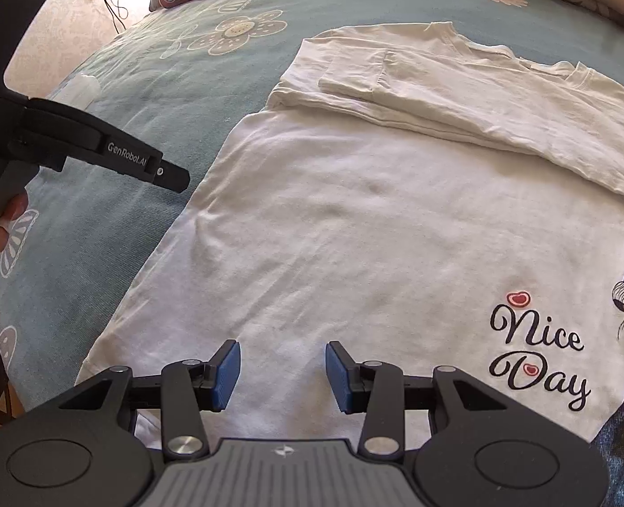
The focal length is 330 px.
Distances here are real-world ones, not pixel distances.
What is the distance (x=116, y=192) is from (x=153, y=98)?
17.9 cm

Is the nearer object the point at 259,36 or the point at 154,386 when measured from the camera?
the point at 154,386

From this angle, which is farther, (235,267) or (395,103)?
(395,103)

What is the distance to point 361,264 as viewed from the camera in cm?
19.1

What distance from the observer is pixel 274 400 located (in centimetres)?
16.1

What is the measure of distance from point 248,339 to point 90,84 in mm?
575

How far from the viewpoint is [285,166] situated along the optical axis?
24.1 cm

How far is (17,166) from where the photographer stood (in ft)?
0.37

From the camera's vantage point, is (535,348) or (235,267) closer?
(535,348)

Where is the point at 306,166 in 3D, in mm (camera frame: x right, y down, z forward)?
(-3, -64, 238)

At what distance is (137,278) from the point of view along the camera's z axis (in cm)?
21.7

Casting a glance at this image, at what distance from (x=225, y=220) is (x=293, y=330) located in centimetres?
9.4

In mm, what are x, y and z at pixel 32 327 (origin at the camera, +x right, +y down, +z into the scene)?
(-270, 69, 234)

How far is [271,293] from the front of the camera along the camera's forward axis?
193 mm

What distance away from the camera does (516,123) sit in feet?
0.72

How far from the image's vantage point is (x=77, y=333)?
0.706ft

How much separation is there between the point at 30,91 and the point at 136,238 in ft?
4.96

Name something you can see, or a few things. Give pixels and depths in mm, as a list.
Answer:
- white T-shirt [363,232]: 201 mm
